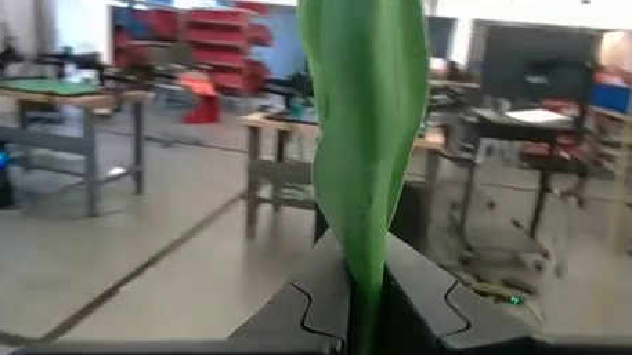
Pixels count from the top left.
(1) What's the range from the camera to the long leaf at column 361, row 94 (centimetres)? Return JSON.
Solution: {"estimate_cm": 7.2}
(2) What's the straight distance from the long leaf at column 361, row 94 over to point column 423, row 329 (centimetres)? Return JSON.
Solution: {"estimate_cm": 3.7}
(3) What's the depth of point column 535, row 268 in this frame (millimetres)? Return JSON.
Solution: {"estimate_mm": 2958}
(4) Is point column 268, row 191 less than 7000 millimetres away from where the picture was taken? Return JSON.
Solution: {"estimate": true}
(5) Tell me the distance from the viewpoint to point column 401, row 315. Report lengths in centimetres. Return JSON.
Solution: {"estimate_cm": 7.3}
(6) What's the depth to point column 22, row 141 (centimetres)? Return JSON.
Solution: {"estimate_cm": 315.5}
